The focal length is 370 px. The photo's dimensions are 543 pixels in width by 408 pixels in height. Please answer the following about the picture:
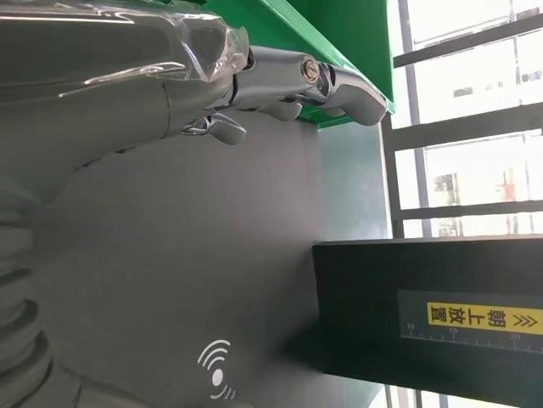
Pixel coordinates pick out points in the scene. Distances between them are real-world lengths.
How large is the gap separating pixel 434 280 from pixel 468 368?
8.4cm

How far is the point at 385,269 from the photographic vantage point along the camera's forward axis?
37.1 centimetres

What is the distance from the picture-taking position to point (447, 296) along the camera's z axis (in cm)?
33.4

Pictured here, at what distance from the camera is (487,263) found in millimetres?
314

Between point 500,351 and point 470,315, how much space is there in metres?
0.037

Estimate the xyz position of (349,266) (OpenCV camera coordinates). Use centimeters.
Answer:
(8.6, 6.8, 39.6)

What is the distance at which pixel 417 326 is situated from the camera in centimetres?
35.2

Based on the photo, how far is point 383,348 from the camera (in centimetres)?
37.4

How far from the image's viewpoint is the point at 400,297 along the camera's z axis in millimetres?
362

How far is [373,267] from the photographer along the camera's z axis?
379mm

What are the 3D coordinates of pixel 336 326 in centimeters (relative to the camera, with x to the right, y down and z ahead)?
(7.3, 13.8, 40.6)

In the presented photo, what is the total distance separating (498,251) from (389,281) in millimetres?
106

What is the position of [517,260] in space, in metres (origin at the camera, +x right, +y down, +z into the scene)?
(0.210, 0.048, 0.300)

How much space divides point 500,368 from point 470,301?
6.1cm

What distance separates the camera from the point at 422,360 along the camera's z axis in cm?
35.0

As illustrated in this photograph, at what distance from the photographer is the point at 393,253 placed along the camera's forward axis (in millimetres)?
366

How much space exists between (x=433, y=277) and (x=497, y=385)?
10.6 centimetres

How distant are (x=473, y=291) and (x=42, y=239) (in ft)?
1.086
